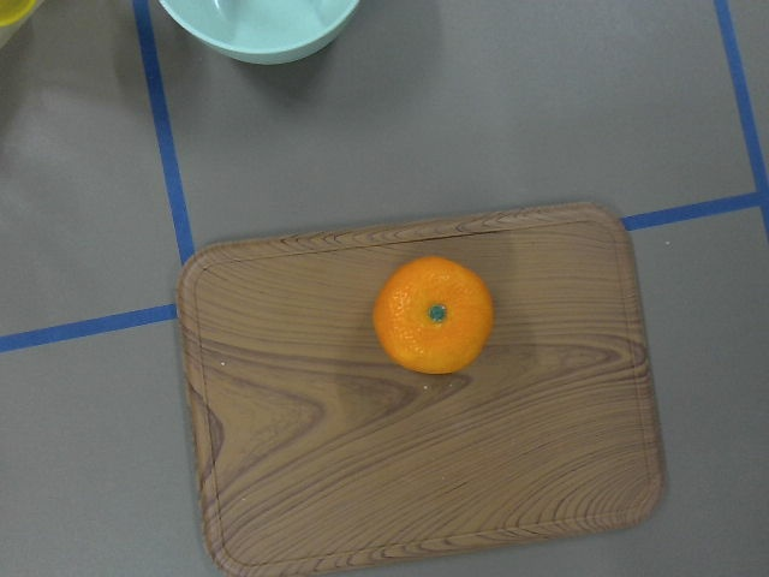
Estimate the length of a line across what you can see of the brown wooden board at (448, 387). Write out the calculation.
Real size ≈ 30.0 cm
Edges: (191, 418), (649, 363)
Apparent size = √((649 − 191)² + (418 − 363)²) = 461 px
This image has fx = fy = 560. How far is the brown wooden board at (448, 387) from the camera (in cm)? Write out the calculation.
Distance = focal length × real size / apparent size = 560 × 30.0 / 461 = 36.4 cm
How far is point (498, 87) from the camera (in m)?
0.386
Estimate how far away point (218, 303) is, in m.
0.355
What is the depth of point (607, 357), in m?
0.369
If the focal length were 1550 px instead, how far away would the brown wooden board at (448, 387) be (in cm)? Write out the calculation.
Distance = focal length × real size / apparent size = 1550 × 30.0 / 461 = 100.9 cm
